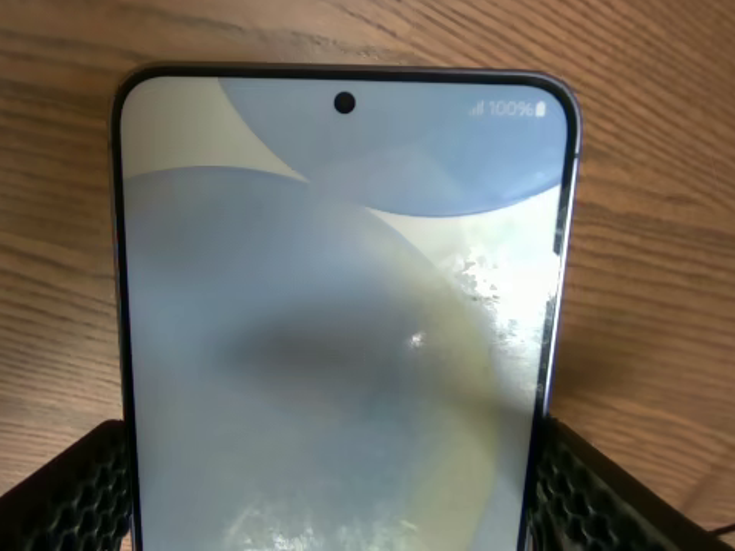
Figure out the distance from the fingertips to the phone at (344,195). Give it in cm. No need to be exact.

roughly 5 cm

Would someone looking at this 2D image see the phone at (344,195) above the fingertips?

yes

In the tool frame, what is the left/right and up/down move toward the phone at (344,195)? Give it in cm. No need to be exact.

right by 1 cm and up by 5 cm

